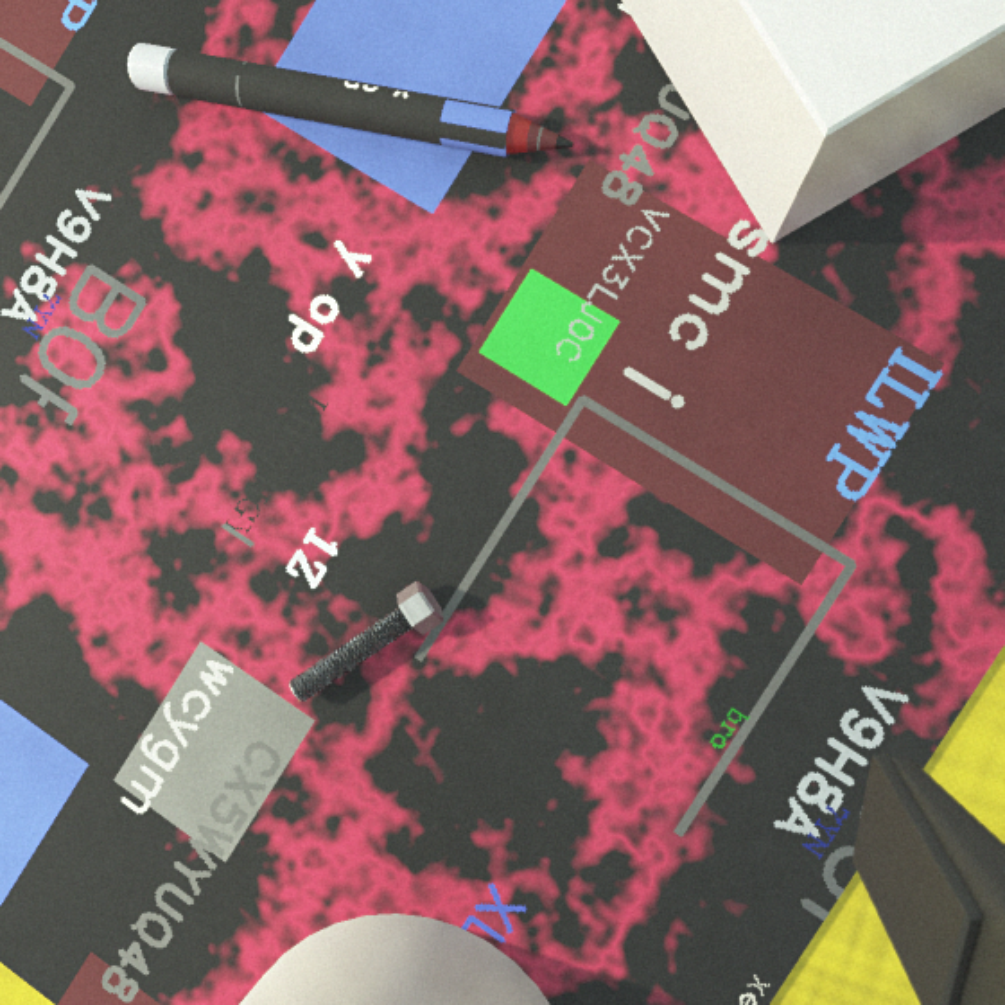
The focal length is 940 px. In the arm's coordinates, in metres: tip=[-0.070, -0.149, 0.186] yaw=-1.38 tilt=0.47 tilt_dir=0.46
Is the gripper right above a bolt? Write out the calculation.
Bolt: at (372, 639)
Where the gripper would land: (517, 663)
Offset right in the picture ~ -0.030 m
Offset up in the picture ~ 0.006 m
Picture right, in the arm's axes = (cos(yaw), sin(yaw)) = (cos(-1.38), sin(-1.38)) = (0.190, -0.982)
Picture up, in the arm's axes = (-sin(yaw), cos(yaw)) = (0.982, 0.190)
Move = offset right * picture right + offset up * picture up = -0.030 * (0.190, -0.982) + 0.006 * (0.982, 0.190) = (0.000, 0.031) m
Goal = tip + move = (-0.070, -0.149) + (0.000, 0.031) = (-0.070, -0.118) m
Distance to move = sqrt(0.000**2 + 0.031**2) = 0.031 m
Lined up (within 0.02 m)? 0.031 >= 0.02, so no
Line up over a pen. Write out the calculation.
Pen: at (338, 101)
Where the gripper would land: (517, 663)
Offset right in the picture ~ -0.038 m
Offset up in the picture ~ 0.125 m
Picture right, in the arm's axes = (cos(yaw), sin(yaw)) = (cos(-1.38), sin(-1.38)) = (0.190, -0.982)
Picture up, in the arm's axes = (-sin(yaw), cos(yaw)) = (0.982, 0.190)
Move = offset right * picture right + offset up * picture up = -0.038 * (0.190, -0.982) + 0.125 * (0.982, 0.190) = (0.116, 0.061) m
Goal = tip + move = (-0.070, -0.149) + (0.116, 0.061) = (0.046, -0.088) m
Distance to move = sqrt(0.116**2 + 0.061**2) = 0.131 m
Lined up to begin with (within 0.02 m)? 0.131 >= 0.02, so no
